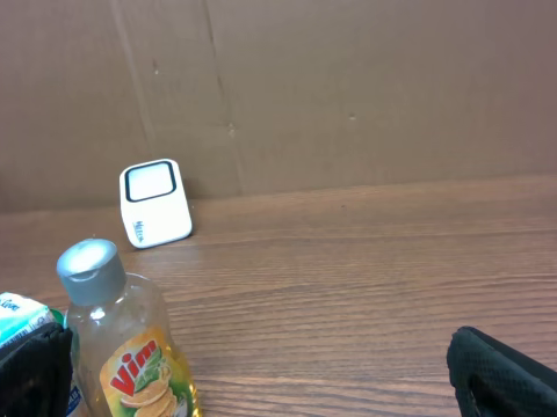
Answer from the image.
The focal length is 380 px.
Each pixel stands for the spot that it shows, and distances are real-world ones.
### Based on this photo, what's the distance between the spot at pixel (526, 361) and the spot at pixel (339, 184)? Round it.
56 cm

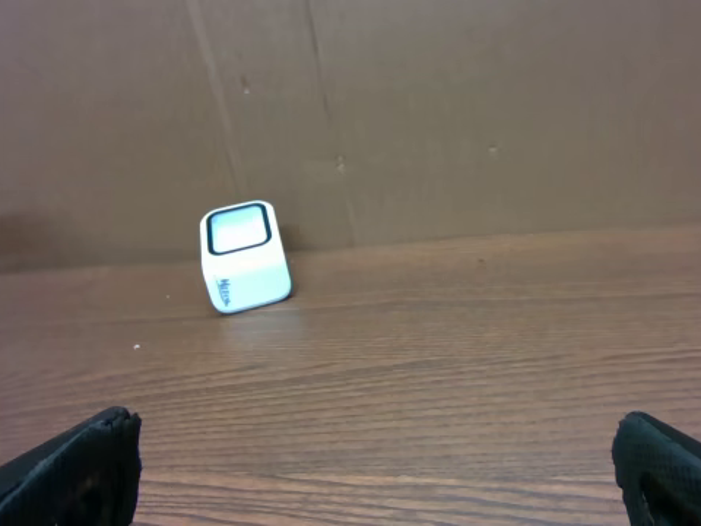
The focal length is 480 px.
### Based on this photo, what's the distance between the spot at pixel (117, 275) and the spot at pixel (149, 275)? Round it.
6 cm

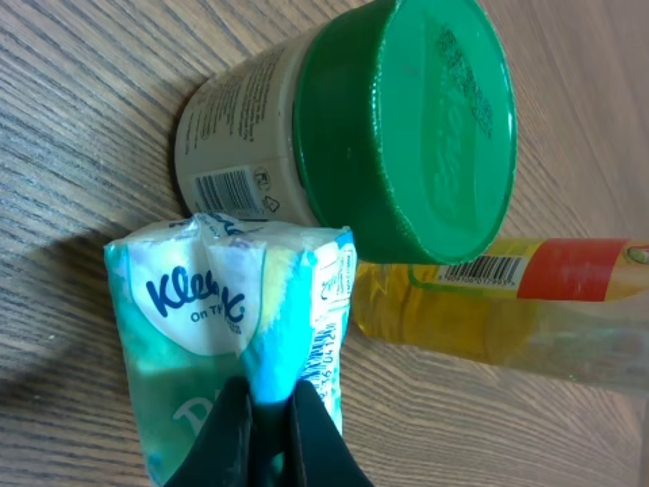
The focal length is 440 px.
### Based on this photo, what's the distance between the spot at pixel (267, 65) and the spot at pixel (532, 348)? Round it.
12 cm

